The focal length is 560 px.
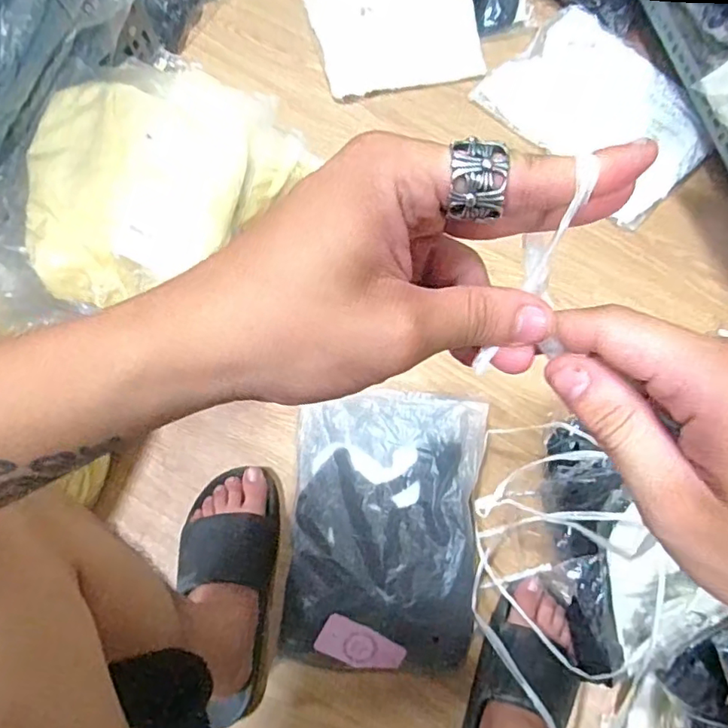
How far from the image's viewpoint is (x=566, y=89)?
0.851m

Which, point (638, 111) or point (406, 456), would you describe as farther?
point (638, 111)

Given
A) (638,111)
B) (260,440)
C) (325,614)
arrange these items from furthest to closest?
(638,111) → (260,440) → (325,614)

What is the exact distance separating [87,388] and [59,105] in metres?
0.565

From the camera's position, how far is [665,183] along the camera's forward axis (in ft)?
2.676

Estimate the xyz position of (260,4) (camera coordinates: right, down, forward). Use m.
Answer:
(-0.167, -0.579, 0.913)

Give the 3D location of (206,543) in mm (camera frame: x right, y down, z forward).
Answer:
(-180, 206, 638)

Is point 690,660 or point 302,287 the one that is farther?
point 690,660

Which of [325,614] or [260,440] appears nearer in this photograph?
[325,614]

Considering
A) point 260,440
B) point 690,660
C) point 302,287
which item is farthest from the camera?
point 260,440

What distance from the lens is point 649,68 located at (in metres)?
0.854

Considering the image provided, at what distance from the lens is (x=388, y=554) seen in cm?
63.4

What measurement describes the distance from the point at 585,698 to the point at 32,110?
884 millimetres

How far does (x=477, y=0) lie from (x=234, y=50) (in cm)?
38.8

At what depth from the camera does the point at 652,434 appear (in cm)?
17.8

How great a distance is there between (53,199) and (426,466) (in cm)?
48.3

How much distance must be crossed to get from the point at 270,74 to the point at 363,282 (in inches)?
33.60

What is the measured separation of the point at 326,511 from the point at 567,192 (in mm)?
546

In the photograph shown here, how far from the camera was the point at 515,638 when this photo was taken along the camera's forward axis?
0.609m

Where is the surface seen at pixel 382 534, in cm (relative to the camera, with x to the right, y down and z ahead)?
(2.2, 19.7, 64.0)

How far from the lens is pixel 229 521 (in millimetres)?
655

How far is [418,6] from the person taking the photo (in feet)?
2.894

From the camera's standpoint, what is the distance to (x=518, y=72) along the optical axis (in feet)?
2.828
